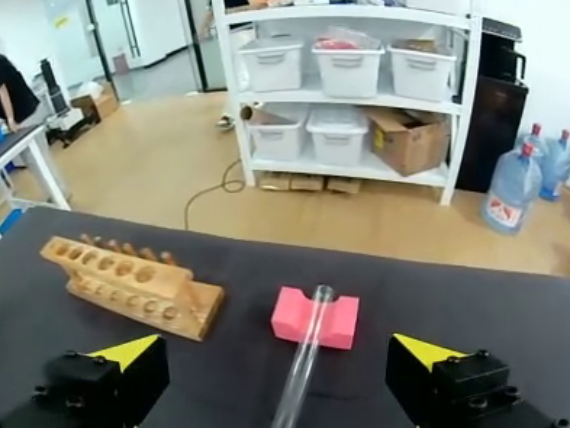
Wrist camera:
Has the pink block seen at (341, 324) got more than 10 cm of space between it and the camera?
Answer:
Yes
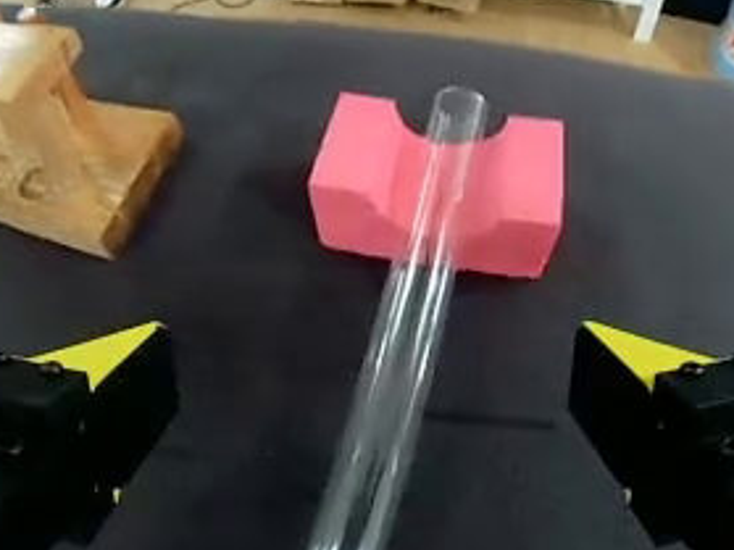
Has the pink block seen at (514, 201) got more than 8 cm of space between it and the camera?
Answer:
Yes
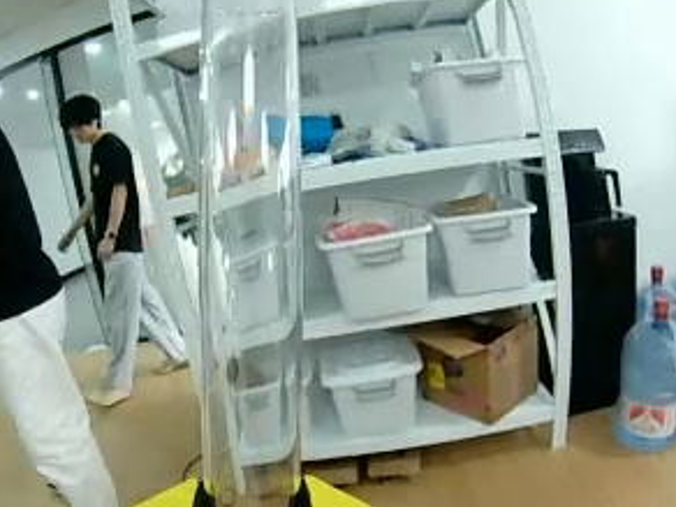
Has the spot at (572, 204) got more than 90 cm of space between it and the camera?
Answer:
Yes
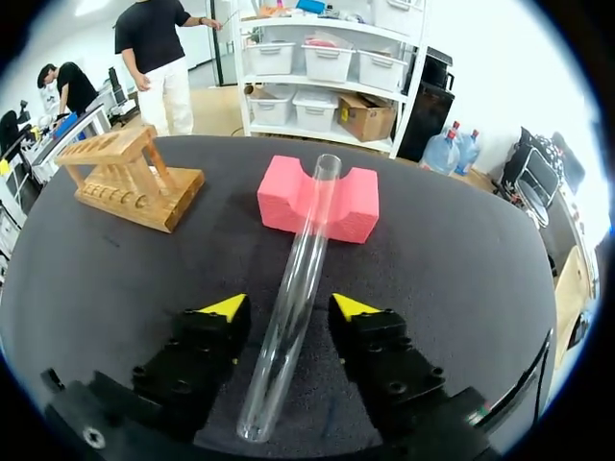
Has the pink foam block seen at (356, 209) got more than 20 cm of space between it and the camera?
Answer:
No
